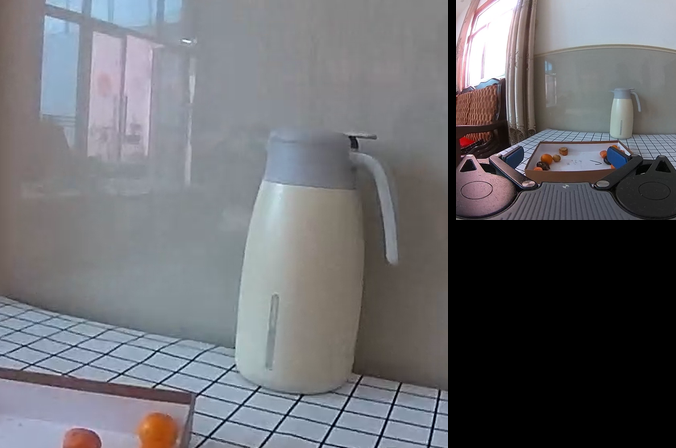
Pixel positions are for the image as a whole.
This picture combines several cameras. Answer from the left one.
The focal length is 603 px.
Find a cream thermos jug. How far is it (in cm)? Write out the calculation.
Position in the image: (303, 264)
Opposite edges: (303, 394), (336, 129)
Apparent size = √((336 − 303)² + (394 − 129)²) = 267 px
Actual size ≈ 27.8 cm
Depth = focal length × actual size / apparent size = 603 × 27.8 / 267 = 62.8 cm
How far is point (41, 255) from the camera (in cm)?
90.4
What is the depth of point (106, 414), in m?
0.523
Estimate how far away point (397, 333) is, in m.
0.683
